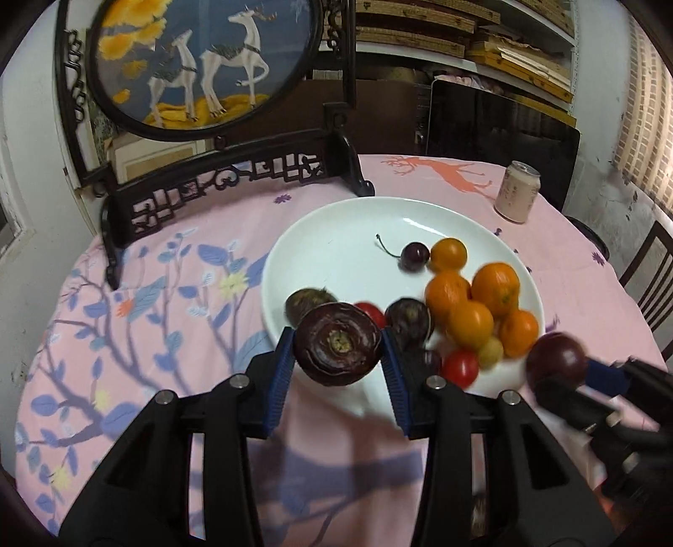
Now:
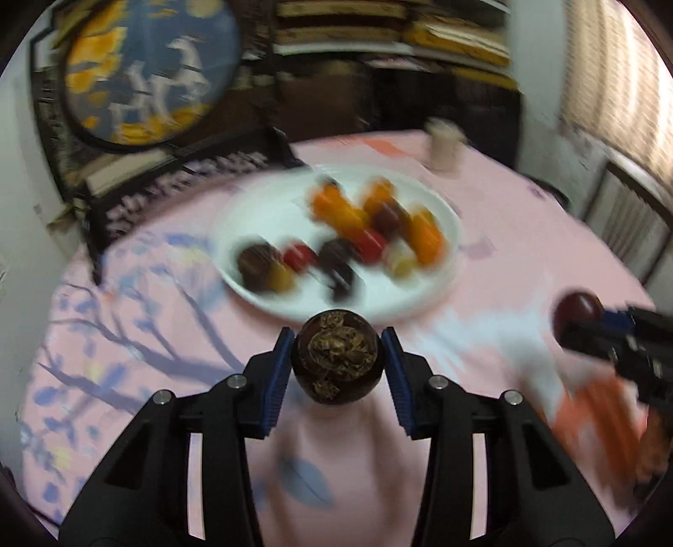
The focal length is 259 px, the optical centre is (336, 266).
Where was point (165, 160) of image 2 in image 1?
[207, 151]
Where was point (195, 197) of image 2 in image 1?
[239, 201]
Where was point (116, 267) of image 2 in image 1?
[135, 271]
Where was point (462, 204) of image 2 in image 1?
[533, 264]
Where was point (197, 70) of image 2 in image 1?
[257, 52]
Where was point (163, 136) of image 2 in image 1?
[208, 123]
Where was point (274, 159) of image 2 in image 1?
[335, 170]
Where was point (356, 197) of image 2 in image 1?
[429, 240]
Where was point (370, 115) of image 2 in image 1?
[427, 128]
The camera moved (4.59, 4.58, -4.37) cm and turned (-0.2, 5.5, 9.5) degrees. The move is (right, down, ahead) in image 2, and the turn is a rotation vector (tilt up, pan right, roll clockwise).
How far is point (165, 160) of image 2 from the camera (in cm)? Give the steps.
Match in image 1: (207, 151)
Lens distortion: too large to triangulate
Depth ≈ 30.8 cm
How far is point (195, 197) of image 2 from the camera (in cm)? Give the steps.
Match in image 1: (239, 201)
Lens distortion: too large to triangulate
Depth ≈ 39.2 cm
